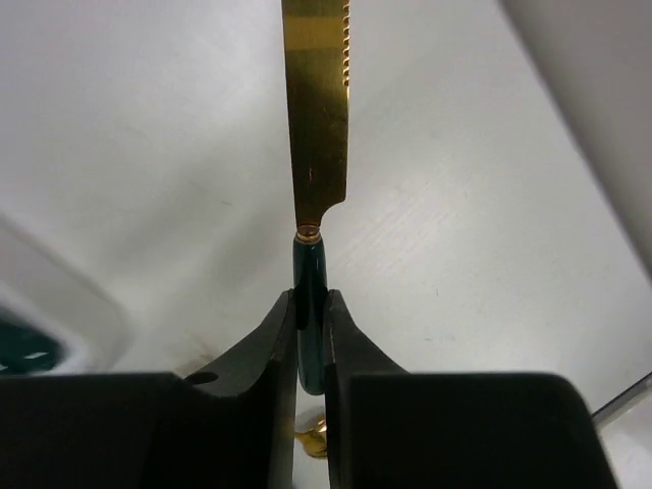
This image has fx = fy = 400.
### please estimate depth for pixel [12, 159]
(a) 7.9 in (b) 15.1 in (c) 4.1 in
a

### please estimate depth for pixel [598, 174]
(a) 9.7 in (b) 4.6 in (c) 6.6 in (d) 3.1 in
a

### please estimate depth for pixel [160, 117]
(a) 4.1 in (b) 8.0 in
b

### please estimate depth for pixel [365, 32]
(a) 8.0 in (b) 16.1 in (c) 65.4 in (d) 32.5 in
a

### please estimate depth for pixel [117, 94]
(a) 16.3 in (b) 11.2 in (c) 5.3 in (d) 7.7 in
d

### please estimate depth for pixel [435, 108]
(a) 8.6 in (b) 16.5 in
a

